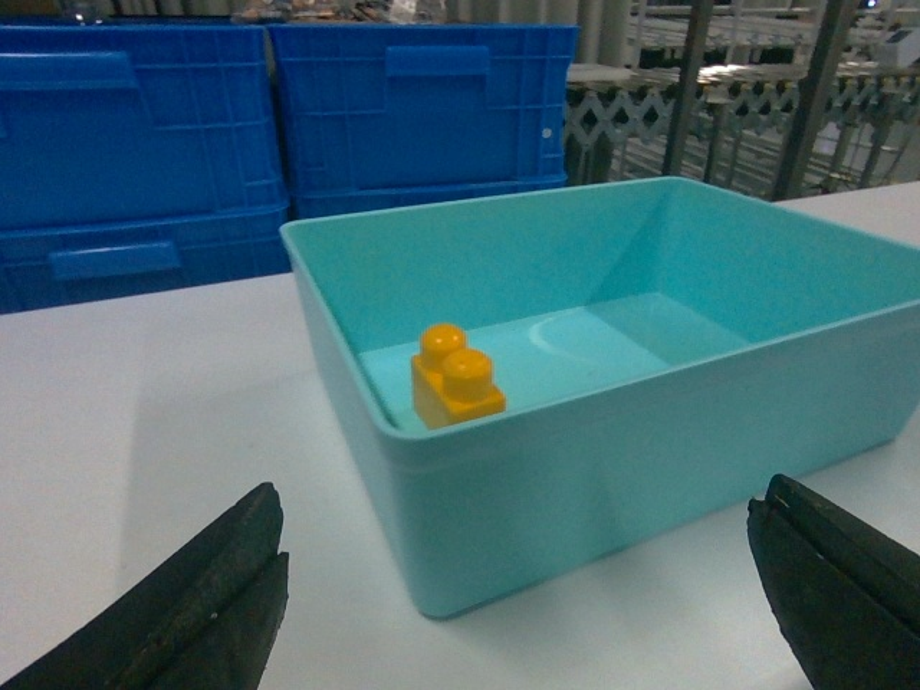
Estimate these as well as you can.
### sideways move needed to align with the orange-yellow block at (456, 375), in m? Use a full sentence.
Seen from the wrist camera, the orange-yellow block at (456, 375) is offset from the fingertips by 0.016 m left.

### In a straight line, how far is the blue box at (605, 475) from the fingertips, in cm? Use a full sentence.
The distance from the fingertips to the blue box at (605, 475) is 13.0 cm.

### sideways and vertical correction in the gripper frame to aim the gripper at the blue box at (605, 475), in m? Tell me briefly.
Shift 0.042 m right and 0.081 m down.

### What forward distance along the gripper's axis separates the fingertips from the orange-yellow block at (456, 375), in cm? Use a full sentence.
Looking down the gripper's axis, the fingertips are behind the orange-yellow block at (456, 375) by 16.5 cm.

